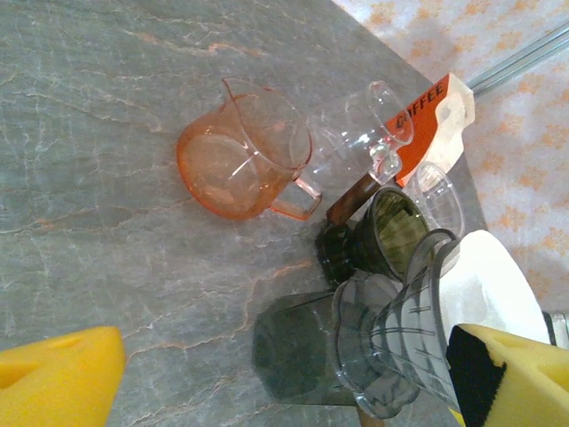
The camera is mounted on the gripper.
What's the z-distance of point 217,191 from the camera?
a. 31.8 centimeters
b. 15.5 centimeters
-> a.
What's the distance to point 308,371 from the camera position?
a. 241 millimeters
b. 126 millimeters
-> a.
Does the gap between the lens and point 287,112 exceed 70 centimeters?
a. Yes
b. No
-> b.
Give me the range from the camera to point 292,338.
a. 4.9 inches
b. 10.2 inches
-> b.
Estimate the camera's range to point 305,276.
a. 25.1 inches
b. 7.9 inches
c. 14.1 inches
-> c.
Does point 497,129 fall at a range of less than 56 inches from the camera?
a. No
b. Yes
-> b.
